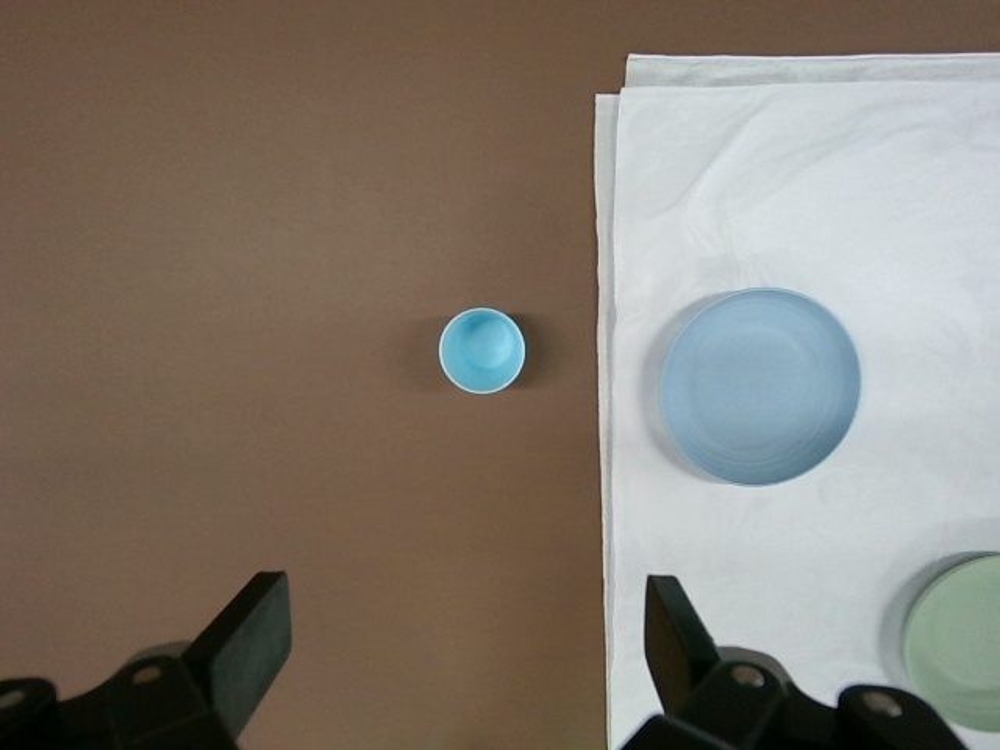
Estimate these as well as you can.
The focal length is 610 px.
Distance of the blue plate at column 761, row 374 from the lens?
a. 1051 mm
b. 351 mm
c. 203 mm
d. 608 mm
d
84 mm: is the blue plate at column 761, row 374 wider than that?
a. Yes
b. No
a
